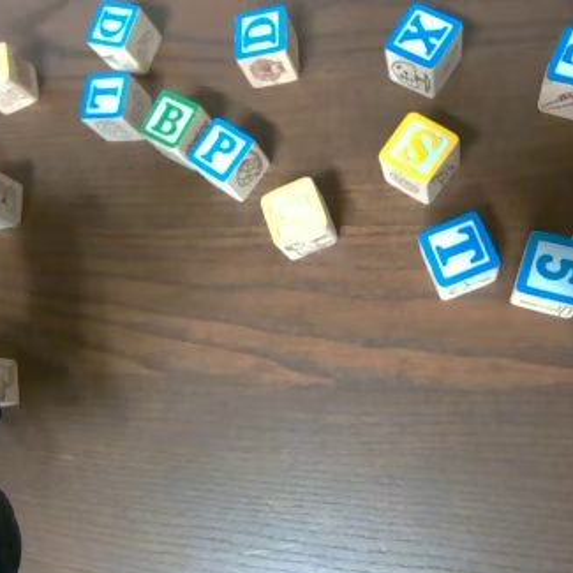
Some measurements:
Seen from the wrist camera, should the robot steer its gripper left or right to approach the blue-framed cube at pixel (457, 245)?
A: right
B: left
-> A
When handing tools across in bottom-to-top image order, which of the pale-yellow-topped wooden cube at pixel (2, 76) or the blue-framed cube at pixel (457, 245) passes over first?
A: the blue-framed cube
B: the pale-yellow-topped wooden cube
-> A
Scanning the photo from the right edge inward, does the blue-framed cube at pixel (457, 245) show up earlier than the pale-yellow-topped wooden cube at pixel (2, 76)?
A: no
B: yes
-> B
If the image is covered over from the bottom upward, is the pale-yellow-topped wooden cube at pixel (2, 76) hidden before the blue-framed cube at pixel (457, 245)?
A: no
B: yes
-> A
